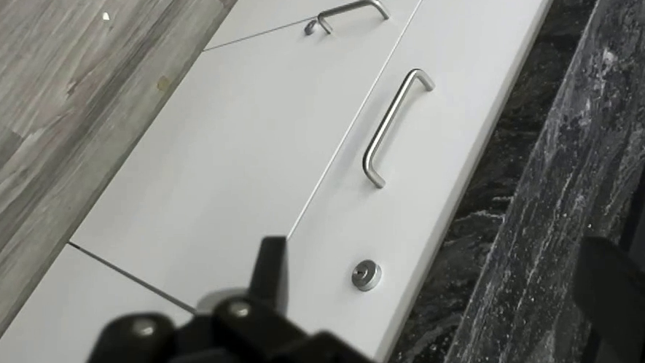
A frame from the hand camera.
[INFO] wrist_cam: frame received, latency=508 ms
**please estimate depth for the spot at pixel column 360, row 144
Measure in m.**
0.458 meters

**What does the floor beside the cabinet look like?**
Greyish wood-look planks

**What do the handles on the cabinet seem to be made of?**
The handles seem to be made of metal.

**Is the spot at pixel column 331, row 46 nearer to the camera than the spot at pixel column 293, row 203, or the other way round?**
the spot at pixel column 293, row 203

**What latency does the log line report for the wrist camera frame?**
The log line reports a latency of 508 ms.

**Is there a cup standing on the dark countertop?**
No, there is no cup to be seen on the dark countertop.

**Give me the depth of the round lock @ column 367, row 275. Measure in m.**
0.357 meters

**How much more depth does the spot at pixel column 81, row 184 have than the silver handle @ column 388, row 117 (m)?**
0.580 meters

